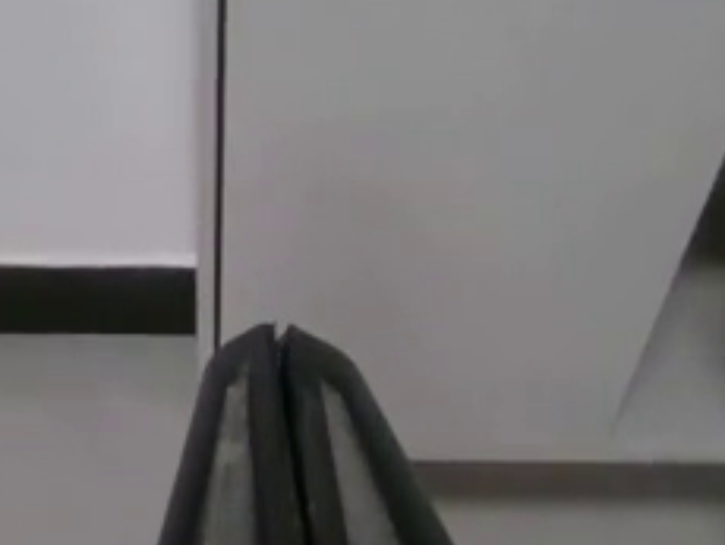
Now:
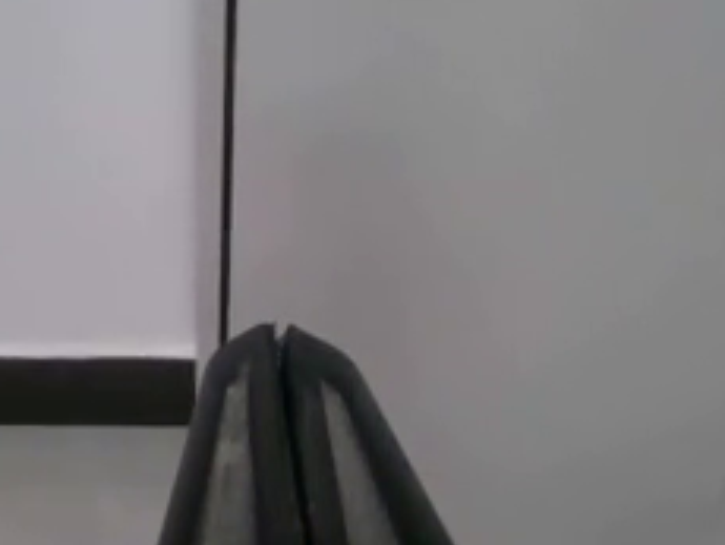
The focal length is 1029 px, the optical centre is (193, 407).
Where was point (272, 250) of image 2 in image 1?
[259, 95]
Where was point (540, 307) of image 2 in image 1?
[482, 148]
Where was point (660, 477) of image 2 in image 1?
[593, 314]
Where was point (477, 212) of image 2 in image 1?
[426, 60]
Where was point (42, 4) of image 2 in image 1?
out of view
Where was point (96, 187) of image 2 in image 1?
[106, 99]
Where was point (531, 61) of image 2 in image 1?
out of view
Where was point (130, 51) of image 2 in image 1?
out of view
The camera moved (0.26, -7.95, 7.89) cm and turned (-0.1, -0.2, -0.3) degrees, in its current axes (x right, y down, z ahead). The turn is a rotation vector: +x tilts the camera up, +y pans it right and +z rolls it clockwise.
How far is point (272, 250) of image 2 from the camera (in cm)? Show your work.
Match in image 1: (259, 95)
Lens distortion: small
Corrected for the turn = (259, 95) rotated by (0.1, 0.2, 0.3) degrees = (264, 93)
Shift in y = 93 - 250 = -157 px
Pixels from centre = 93 - 407 = -314 px
Depth = (focal length * move down - pixels from centre * move ahead) / shift = (1029 * (-7.95) - (-314) * 7.89) / (-157) = (-8180.55 - (-2477.46)) / (-157) = -5703.09 / (-157) = 36.3 cm
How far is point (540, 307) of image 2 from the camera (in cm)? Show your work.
Match in image 1: (482, 148)
Lens distortion: small
Corrected for the turn = (482, 148) rotated by (0.1, 0.2, 0.3) degrees = (487, 147)
Shift in y = 147 - 307 = -160 px
Pixels from centre = 147 - 407 = -260 px
Depth = (focal length * move down - pixels from centre * move ahead) / shift = (1029 * (-7.95) - (-260) * 7.89) / (-160) = (-8180.55 - (-2051.4)) / (-160) = -6129.15 / (-160) = 38.3 cm
